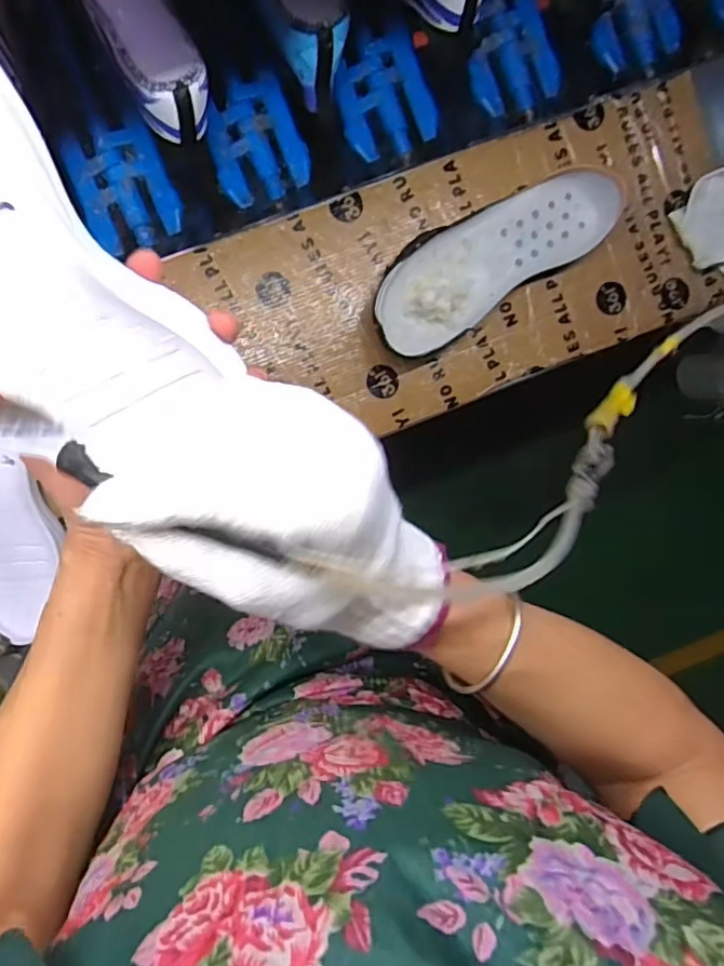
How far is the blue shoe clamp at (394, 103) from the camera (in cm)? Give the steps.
Edges: (400, 28), (400, 159)
Real span ≈ 12.9 cm
Apparent span = 159 - 28 = 131 px
Focal length ≈ 600 px
Distance from the camera = focal length × real span / apparent span = 600 × 12.9 / 131 = 59.1 cm
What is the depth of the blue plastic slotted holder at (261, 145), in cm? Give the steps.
Edges: (239, 80), (274, 203)
Real span ≈ 12.6 cm
Apparent span = √((274 - 239)² + (203 - 80)²) = 128 px
Distance from the camera = focal length × real span / apparent span = 600 × 12.6 / 128 = 59.1 cm
